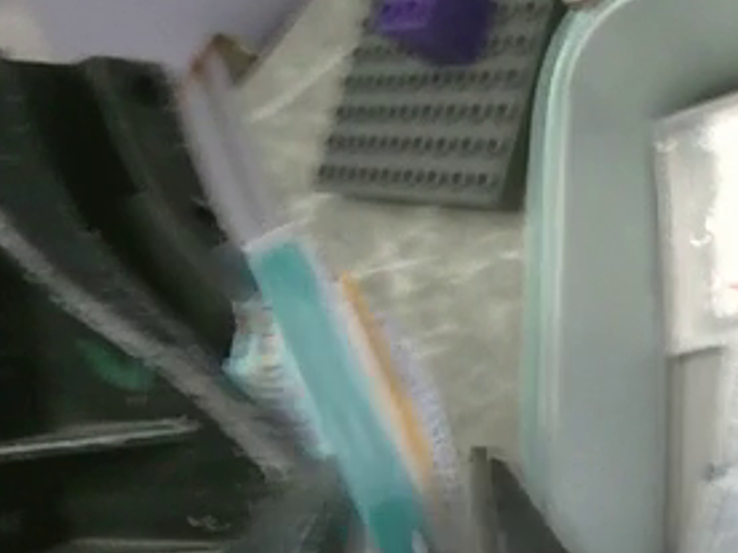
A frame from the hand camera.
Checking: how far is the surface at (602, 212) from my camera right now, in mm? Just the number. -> 366
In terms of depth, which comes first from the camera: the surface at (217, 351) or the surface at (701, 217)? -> surface at (217, 351)
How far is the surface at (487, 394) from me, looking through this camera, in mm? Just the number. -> 453
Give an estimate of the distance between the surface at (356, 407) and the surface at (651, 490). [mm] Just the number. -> 265
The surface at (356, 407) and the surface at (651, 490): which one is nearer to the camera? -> surface at (356, 407)
